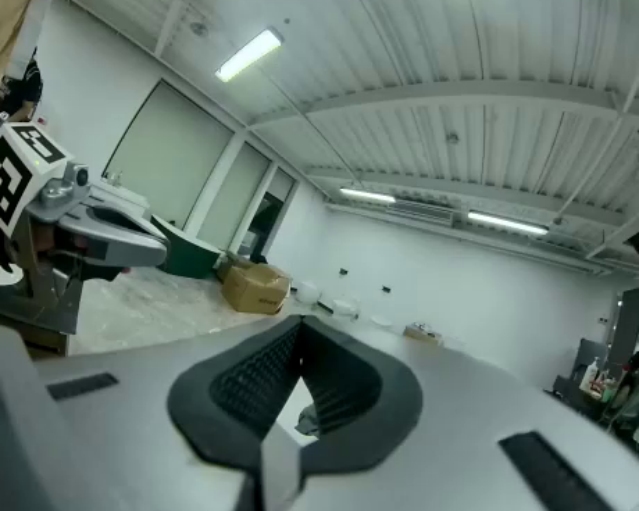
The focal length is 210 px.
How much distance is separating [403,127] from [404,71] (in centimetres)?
77.6

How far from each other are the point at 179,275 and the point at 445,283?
4625 mm

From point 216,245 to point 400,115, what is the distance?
3.758 meters

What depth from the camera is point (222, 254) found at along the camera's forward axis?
3739mm

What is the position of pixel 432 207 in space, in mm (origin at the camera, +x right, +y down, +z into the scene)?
(2022, -793, 3422)

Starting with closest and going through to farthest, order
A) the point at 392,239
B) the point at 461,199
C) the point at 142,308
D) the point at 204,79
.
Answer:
the point at 142,308, the point at 204,79, the point at 461,199, the point at 392,239

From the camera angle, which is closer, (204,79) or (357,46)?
(357,46)

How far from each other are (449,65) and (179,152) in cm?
369.9

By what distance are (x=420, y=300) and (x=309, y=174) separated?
3.494 metres

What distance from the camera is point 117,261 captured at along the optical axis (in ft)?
0.444

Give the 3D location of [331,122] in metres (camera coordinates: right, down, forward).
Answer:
(0.184, -1.811, 2.513)

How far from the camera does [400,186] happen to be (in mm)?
3127

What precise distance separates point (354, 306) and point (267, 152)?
12.175 ft

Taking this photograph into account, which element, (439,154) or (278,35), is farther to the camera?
(439,154)

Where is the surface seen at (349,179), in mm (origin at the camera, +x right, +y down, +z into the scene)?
(569, -1391, 3690)

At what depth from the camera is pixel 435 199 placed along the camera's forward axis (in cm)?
343.3

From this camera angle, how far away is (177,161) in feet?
8.916

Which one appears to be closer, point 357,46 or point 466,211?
point 357,46

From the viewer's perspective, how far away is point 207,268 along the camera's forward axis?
123.95 inches

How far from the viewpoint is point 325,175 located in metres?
4.010

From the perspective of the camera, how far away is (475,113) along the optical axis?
1426 millimetres

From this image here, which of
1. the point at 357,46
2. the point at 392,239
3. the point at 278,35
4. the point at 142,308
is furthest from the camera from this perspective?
the point at 392,239

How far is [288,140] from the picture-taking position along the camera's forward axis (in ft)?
11.314
